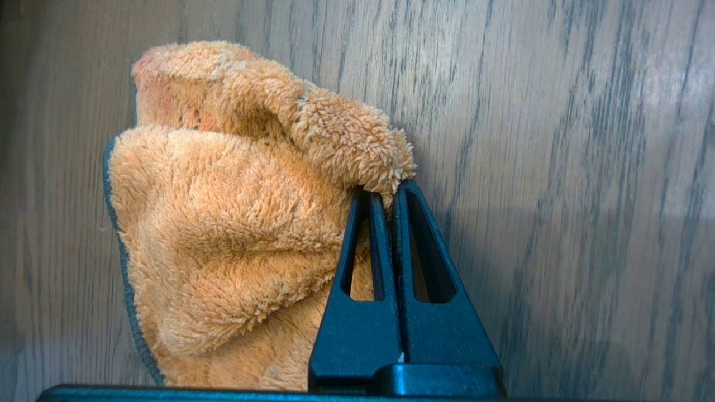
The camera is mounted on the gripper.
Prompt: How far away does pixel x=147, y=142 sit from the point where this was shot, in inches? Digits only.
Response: 5.3

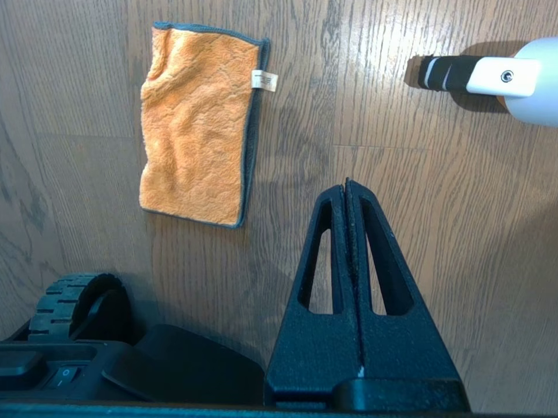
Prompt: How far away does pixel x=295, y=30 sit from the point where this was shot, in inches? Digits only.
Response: 16.6

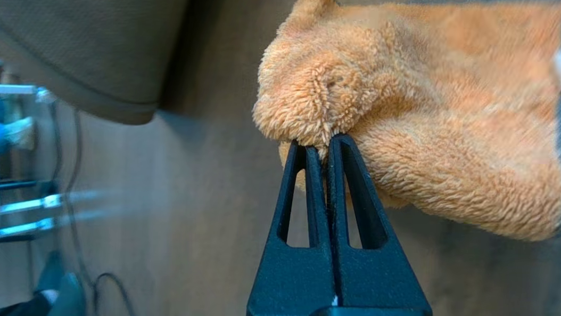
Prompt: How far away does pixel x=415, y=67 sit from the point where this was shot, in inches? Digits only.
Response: 5.6

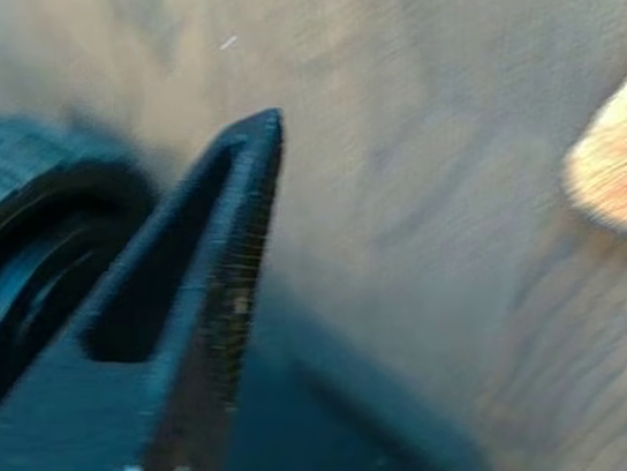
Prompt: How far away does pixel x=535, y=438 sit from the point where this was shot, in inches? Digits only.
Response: 15.0

